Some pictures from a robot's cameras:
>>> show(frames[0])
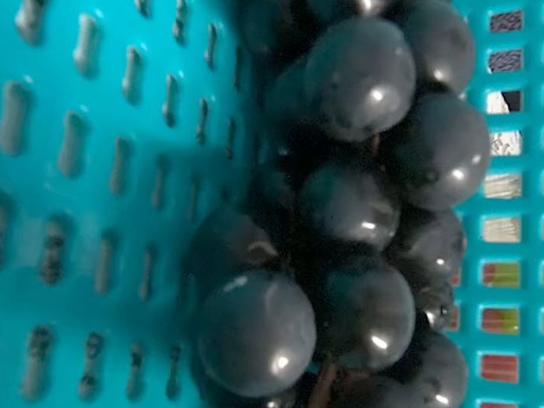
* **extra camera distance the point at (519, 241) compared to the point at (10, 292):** 0.058 m.
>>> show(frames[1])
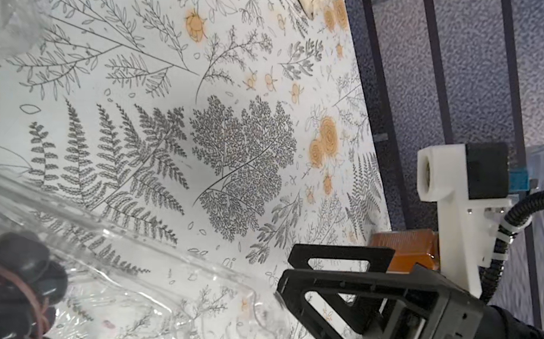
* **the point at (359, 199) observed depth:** 0.529 m.
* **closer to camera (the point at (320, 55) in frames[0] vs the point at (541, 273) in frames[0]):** The point at (320, 55) in frames[0].
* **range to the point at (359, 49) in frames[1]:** 0.637 m.
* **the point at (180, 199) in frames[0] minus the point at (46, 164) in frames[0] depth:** 0.020 m.
